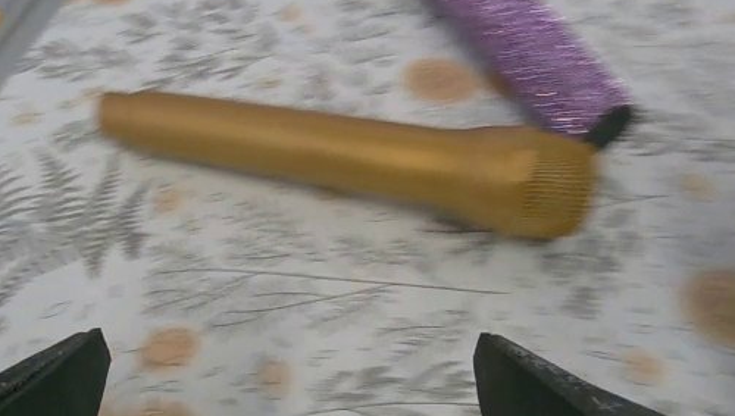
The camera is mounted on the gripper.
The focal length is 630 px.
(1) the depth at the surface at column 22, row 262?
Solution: 27.1 centimeters
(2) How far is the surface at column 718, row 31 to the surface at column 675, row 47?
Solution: 3.2 centimeters
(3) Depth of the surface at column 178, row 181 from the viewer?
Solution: 30.7 centimeters
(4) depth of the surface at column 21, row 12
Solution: 42.6 centimeters
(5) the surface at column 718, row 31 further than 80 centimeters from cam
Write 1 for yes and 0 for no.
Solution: 0
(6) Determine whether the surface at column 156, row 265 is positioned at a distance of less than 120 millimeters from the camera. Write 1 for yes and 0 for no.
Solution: 0
